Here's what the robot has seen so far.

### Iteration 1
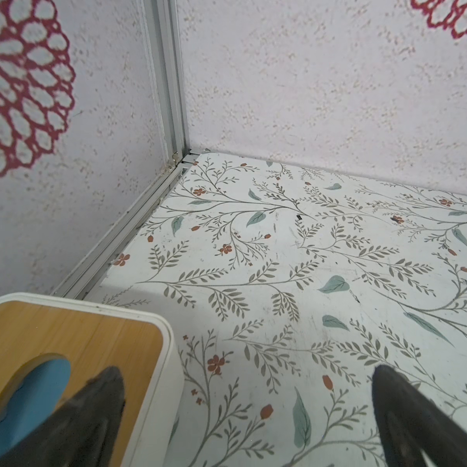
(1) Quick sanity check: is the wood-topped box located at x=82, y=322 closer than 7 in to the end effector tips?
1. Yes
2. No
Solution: 1

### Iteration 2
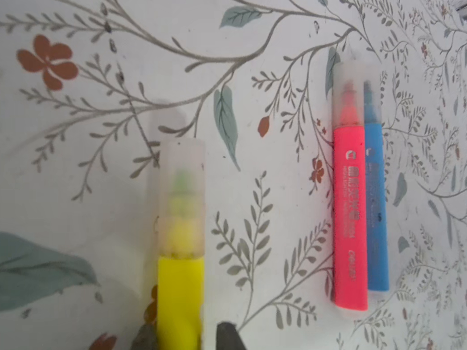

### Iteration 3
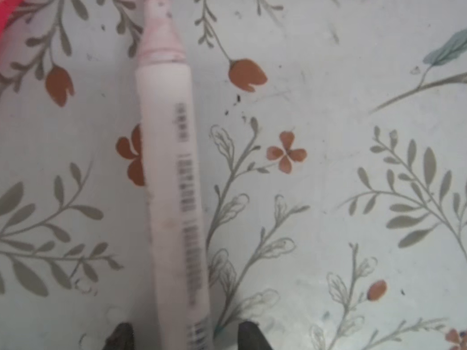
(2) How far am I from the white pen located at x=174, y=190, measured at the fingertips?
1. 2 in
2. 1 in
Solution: 1
